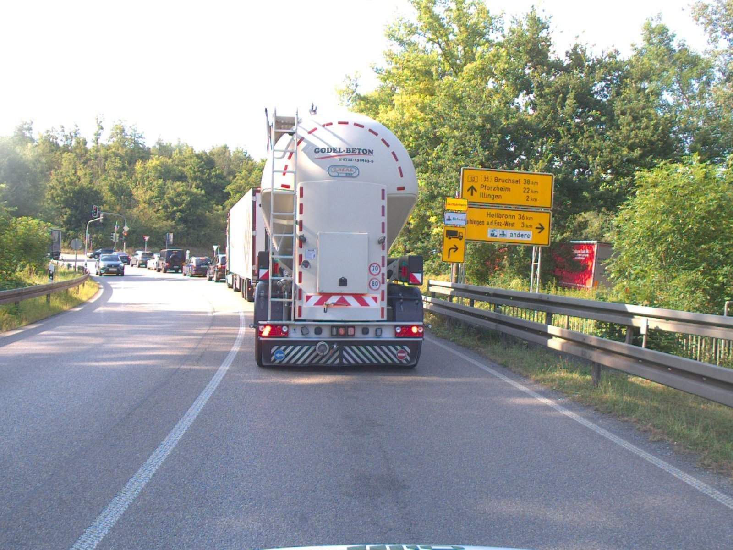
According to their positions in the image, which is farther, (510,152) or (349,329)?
(510,152)

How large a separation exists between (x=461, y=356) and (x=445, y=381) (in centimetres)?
277

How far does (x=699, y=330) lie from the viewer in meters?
10.5

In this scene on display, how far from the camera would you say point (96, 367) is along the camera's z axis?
1074cm

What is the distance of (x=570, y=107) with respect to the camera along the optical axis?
28.3 m

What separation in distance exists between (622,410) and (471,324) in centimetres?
852

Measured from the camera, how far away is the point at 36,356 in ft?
39.1

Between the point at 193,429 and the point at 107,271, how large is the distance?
5283 cm

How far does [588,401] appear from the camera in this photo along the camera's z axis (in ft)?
28.1

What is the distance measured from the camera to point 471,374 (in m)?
10.8

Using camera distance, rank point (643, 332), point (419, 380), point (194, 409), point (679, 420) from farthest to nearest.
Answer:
1. point (643, 332)
2. point (419, 380)
3. point (194, 409)
4. point (679, 420)

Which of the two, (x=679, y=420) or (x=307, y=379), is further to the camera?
(x=307, y=379)

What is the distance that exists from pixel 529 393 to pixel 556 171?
741 inches

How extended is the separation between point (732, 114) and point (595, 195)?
16.7 meters

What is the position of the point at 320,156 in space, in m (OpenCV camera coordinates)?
(-0.69, -1.68, 10.96)

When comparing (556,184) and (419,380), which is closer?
(419,380)

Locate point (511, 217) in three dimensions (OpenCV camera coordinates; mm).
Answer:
(4233, -1595, 21604)

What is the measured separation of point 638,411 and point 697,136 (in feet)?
94.8

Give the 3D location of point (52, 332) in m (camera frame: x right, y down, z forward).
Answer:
(-6.77, 1.17, 15.99)

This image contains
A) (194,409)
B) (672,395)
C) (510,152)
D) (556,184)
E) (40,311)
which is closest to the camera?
(194,409)

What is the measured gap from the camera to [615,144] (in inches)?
1098

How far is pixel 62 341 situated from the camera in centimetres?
1438

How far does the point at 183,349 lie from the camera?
1302 centimetres
